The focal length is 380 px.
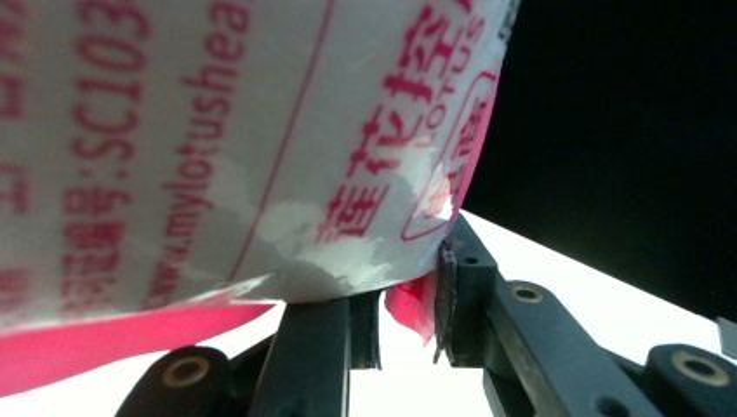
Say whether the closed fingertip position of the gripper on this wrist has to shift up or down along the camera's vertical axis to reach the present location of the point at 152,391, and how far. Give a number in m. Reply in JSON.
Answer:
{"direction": "down", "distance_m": 0.020}

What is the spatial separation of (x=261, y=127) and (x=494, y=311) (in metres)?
0.058

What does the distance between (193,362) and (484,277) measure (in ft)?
0.186

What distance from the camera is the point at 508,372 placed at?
7.2 centimetres

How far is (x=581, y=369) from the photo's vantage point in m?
0.055

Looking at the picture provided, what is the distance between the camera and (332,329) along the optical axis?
6.5cm

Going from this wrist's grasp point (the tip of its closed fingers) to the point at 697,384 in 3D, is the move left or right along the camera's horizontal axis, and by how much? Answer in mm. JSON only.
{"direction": "right", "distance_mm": 37}

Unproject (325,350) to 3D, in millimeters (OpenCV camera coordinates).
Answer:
(-7, 23, 60)

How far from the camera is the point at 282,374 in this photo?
5.5 centimetres

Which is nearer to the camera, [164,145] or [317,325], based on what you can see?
[164,145]

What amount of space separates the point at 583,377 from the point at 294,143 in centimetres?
5.3

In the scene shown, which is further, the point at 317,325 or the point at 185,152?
the point at 317,325

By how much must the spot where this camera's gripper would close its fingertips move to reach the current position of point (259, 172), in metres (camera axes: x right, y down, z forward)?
(-0.025, -0.011, -0.063)

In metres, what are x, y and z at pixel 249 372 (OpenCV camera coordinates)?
(-0.021, 0.029, 0.066)

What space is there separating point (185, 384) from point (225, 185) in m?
0.032

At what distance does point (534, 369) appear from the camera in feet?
0.190

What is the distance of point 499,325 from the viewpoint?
2.86 inches

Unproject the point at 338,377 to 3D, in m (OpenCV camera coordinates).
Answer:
(-0.004, 0.025, 0.054)

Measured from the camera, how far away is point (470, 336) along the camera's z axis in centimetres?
8.2

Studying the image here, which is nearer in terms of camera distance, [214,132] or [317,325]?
[214,132]

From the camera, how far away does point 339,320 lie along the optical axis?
0.067m

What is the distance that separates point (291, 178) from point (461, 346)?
5.6 cm

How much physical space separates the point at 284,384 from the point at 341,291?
23 mm

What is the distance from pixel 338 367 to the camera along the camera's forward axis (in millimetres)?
56

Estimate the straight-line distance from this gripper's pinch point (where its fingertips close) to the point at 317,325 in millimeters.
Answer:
52
